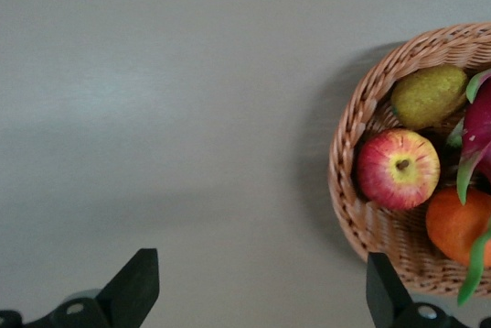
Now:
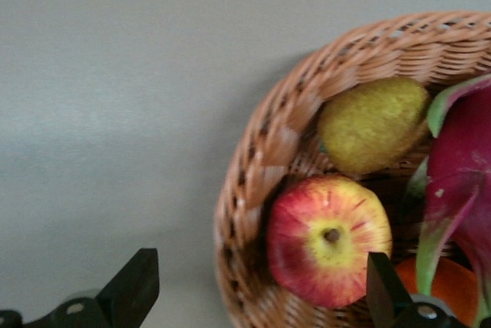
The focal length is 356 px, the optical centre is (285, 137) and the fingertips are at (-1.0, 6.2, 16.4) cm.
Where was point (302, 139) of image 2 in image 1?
[377, 106]
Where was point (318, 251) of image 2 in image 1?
[394, 173]
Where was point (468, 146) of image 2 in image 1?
out of view
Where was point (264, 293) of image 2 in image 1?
[356, 202]
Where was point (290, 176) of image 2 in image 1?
[367, 131]
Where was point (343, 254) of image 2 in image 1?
[410, 175]
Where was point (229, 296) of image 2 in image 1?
[338, 201]
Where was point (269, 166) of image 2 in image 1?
[361, 122]
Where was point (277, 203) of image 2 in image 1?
[367, 145]
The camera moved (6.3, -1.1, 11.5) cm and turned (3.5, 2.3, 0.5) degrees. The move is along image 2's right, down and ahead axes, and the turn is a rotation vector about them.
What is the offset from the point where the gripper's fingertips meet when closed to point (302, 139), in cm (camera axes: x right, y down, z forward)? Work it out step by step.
Same point in image 1: (377, 106)
Lens distortion: small
Without the rotation = (377, 106) rotated by (-3.5, -2.3, -0.5) degrees = (361, 127)
Disparity in x = 361 - 302 = 59 px
Pixels from centre = 361 - 285 = 76 px
Depth = (focal length · move right - pixels from centre · move ahead) / disparity = (356 · 6.3 - 76 · 11.5) / 59 = (2242.8 - 874) / 59 = 1368.8 / 59 = 23.2 cm
Right of the camera = (x - centre x) · depth / focal length = (302 - 285) · 23.2 / 356 = 1.1 cm
Down from the camera = (y - centre y) · depth / focal length = (139 - 137) · 23.2 / 356 = 0.1 cm
From the fingertips = (right, down, depth) - fingertips = (1.1, 0.1, 23.2) - (-1.0, 6.2, 16.4) = (2.1, -6.1, 6.8) cm
Would the fingertips close on that exact spot? no
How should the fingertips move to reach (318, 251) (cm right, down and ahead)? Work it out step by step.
Same point in image 1: (394, 173)
Lens distortion: small
Without the rotation = (394, 173) rotated by (-3.5, -2.3, -0.5) degrees = (380, 194)
Disparity in x = 380 - 318 = 62 px
Pixels from centre = 380 - 285 = 95 px
Depth = (focal length · move right - pixels from centre · move ahead) / disparity = (356 · 6.3 - 95 · 11.5) / 62 = (2242.8 - 1092.5) / 62 = 1150.3 / 62 = 18.6 cm
Right of the camera = (x - centre x) · depth / focal length = (318 - 285) · 18.6 / 356 = 1.7 cm
Down from the camera = (y - centre y) · depth / focal length = (251 - 137) · 18.6 / 356 = 6.0 cm
From the fingertips = (right, down, depth) - fingertips = (1.7, 6.0, 18.6) - (-1.0, 6.2, 16.4) = (2.7, -0.2, 2.2) cm
Would the fingertips close on that exact spot? no
